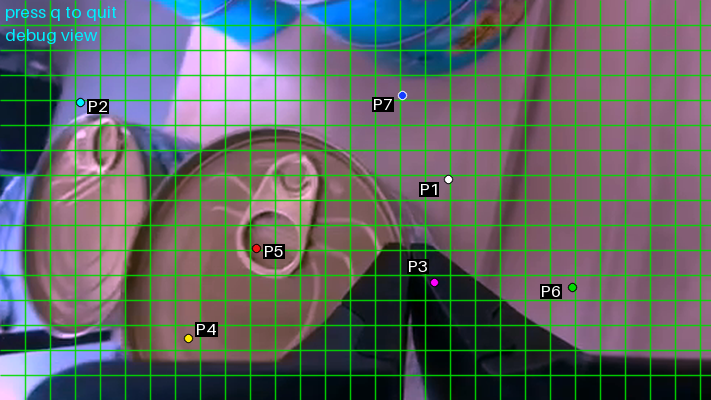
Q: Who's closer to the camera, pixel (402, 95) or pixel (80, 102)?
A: pixel (402, 95)
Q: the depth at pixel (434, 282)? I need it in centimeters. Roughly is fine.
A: 8
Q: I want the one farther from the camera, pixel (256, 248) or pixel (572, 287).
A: pixel (572, 287)
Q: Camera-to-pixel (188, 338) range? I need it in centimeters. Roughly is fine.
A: 14
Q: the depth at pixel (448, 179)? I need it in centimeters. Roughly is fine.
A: 17
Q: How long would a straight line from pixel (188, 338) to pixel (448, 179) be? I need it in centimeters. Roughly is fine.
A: 10
